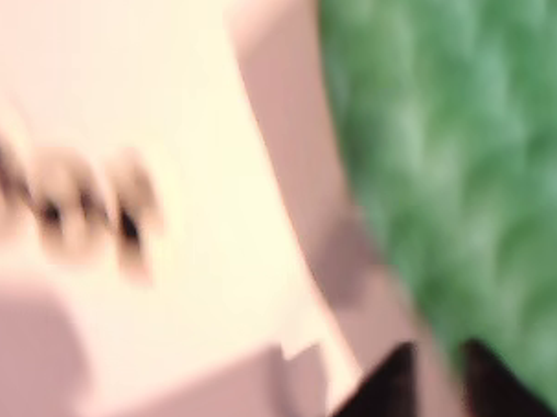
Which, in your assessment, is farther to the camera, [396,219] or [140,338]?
[140,338]

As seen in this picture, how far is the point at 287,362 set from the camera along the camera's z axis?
0.199 meters

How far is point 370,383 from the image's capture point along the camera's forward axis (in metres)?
0.115

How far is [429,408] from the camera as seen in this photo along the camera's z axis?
20.0cm

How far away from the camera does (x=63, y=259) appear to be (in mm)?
196

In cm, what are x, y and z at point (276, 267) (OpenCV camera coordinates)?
(0.0, 1.4, 20.0)

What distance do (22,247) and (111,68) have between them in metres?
0.044

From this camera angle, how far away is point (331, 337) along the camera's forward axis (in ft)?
0.655

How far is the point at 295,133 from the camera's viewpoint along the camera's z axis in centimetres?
20.1

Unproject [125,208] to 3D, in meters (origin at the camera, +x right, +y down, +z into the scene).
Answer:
(-0.034, 0.000, 0.198)

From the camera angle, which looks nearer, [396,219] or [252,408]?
[396,219]

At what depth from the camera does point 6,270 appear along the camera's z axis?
196 millimetres

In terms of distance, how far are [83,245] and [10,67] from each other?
4.3cm

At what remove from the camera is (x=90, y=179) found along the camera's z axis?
0.648 ft

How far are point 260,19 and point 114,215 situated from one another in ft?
0.188

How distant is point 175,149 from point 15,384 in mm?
62

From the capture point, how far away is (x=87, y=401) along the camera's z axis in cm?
19.6

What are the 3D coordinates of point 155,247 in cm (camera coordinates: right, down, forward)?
(-2.8, 0.9, 19.8)

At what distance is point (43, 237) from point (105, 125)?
0.093 feet
